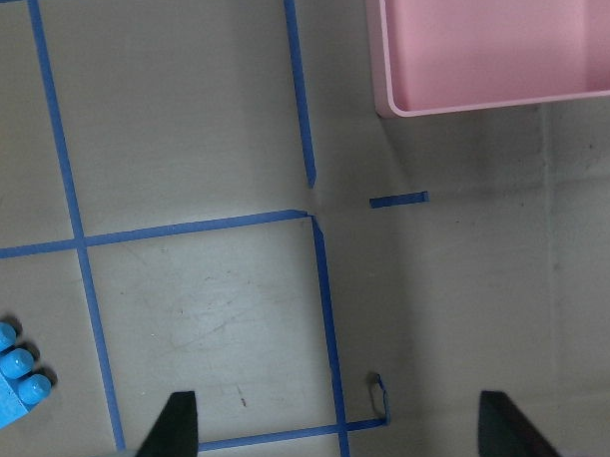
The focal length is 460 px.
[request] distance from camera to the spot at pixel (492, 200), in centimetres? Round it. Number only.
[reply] 48
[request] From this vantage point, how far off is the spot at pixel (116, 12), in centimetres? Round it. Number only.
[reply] 44
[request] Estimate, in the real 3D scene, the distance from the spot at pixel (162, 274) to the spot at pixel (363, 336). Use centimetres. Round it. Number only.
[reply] 22
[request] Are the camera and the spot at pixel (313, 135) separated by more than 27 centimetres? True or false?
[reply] true
